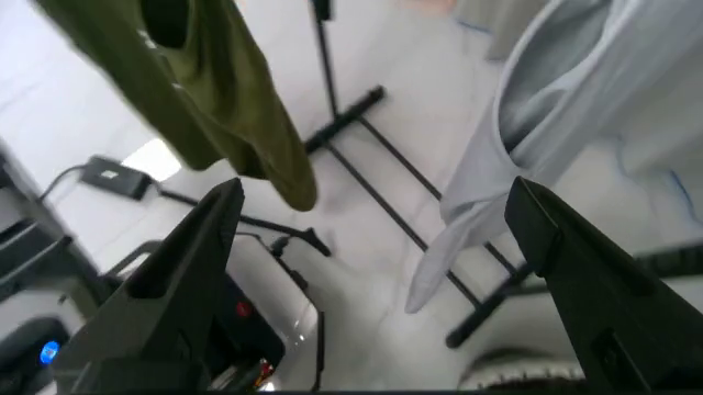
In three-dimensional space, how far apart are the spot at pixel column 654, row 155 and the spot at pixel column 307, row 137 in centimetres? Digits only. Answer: 103.0
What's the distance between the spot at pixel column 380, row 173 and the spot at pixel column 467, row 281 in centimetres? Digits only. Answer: 42.1
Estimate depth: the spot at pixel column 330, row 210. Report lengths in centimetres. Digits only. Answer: 112.6
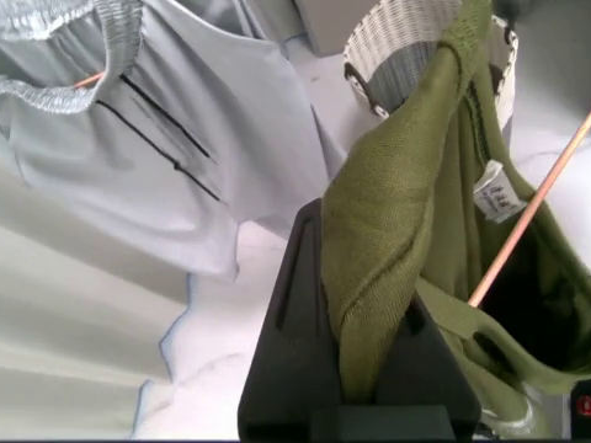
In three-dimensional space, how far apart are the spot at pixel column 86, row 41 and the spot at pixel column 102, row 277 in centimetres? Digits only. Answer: 85.7
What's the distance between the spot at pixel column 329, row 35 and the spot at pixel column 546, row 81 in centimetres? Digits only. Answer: 88.2
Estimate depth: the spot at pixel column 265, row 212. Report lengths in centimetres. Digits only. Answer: 65.8
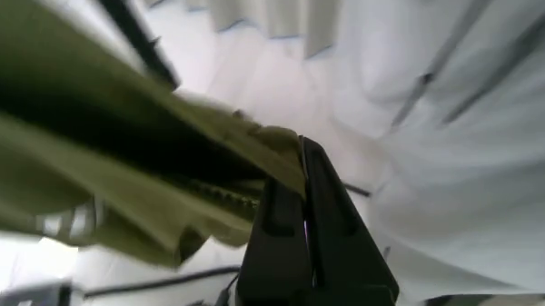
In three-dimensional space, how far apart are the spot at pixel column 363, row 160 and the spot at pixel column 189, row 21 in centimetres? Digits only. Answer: 101.9
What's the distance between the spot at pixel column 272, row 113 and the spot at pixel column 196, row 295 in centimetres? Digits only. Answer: 69.8
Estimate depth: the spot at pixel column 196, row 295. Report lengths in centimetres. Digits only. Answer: 94.1
